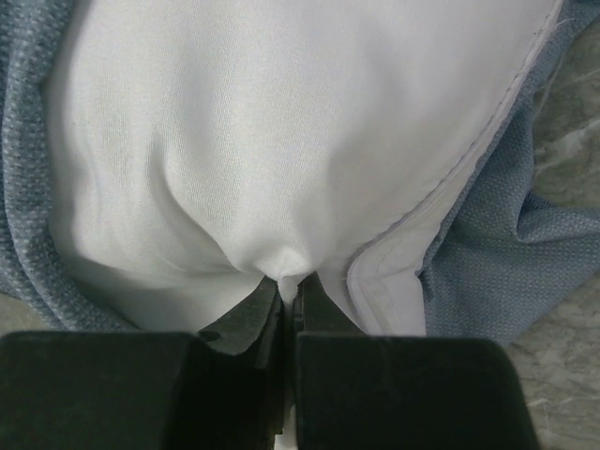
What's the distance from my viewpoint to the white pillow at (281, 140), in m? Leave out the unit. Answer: 0.115
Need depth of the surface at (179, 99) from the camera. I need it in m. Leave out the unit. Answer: 0.122
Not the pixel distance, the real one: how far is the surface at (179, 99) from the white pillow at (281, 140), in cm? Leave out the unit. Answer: 3.8
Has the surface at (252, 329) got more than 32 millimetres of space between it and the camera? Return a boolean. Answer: true
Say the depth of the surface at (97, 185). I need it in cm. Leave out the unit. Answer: 13.9
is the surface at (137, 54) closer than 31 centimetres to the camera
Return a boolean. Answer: true
